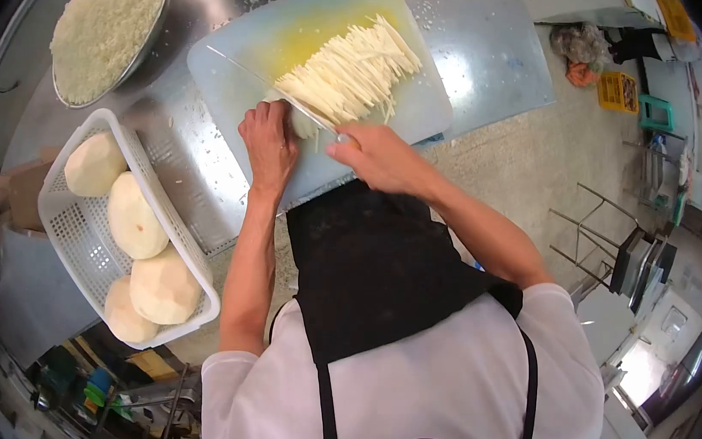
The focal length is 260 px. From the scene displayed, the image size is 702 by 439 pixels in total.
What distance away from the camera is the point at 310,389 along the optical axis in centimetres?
17.4

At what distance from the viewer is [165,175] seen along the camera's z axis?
41.4 centimetres

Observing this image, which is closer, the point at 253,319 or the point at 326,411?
the point at 326,411

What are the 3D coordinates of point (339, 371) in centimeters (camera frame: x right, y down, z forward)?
(-0.9, 12.2, 18.8)

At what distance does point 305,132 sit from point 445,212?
9.98 inches

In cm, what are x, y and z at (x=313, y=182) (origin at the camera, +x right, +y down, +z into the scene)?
(-6.6, -6.5, 45.5)

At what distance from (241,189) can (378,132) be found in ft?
0.950

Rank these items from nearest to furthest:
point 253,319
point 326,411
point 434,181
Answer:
point 326,411
point 434,181
point 253,319

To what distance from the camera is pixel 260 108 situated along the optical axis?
341mm

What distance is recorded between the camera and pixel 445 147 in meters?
1.327

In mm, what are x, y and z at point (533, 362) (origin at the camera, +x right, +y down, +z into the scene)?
(159, 121, 163)

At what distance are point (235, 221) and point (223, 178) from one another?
0.287ft

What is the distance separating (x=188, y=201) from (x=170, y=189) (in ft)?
0.156

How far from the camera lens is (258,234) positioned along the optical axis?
368 mm

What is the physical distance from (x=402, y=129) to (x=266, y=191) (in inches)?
9.95

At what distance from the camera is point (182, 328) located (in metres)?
0.415

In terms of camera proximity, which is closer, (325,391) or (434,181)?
(325,391)

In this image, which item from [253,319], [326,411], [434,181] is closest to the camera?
[326,411]

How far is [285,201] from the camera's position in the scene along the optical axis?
46.5 cm

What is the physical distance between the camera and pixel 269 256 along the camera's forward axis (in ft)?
1.267

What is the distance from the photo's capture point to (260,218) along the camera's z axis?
1.204 feet

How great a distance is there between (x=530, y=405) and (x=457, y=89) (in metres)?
0.522

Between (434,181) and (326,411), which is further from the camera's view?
(434,181)
